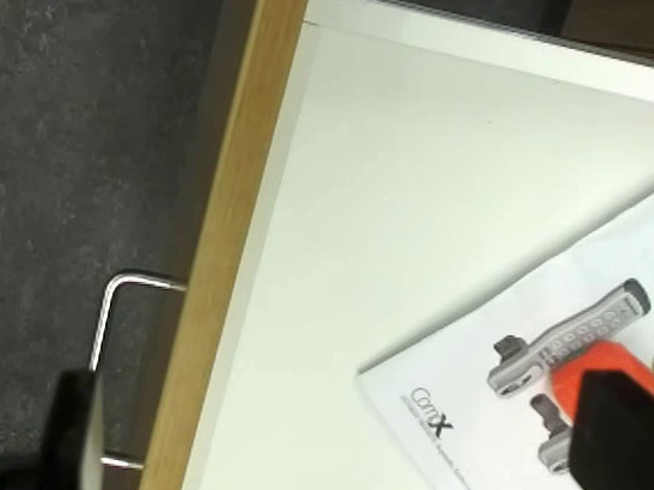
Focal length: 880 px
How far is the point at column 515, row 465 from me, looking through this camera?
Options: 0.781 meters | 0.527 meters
0.527 meters
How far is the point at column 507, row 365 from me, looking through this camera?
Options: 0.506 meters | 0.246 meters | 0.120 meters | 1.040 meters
0.506 meters
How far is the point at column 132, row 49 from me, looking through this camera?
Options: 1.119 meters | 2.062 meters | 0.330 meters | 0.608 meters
1.119 meters
